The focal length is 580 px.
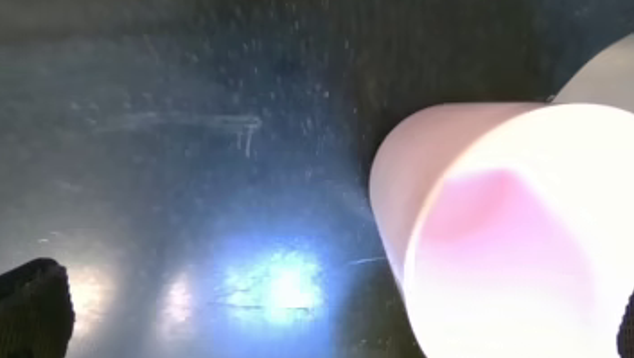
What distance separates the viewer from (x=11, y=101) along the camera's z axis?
0.192 meters

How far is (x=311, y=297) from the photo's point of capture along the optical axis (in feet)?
0.749

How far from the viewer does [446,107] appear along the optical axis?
0.205 metres

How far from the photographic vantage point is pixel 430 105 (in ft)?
0.725

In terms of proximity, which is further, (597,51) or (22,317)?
(597,51)

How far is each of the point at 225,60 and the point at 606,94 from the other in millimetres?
155

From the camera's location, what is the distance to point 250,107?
208mm

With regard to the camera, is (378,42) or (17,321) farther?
(378,42)

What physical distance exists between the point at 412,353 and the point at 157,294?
0.104 m

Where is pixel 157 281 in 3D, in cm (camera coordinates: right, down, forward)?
(-5.8, 3.7, 21.5)

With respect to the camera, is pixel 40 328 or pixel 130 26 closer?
pixel 40 328

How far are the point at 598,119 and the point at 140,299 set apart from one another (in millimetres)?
163

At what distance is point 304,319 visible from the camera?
23.0 cm

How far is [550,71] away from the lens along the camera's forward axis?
22.8cm

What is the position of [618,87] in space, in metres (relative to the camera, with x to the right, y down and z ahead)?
(0.124, -0.038, 0.236)

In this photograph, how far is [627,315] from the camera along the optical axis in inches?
3.91

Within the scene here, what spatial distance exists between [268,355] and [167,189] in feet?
0.248

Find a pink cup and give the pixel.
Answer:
(543,252)
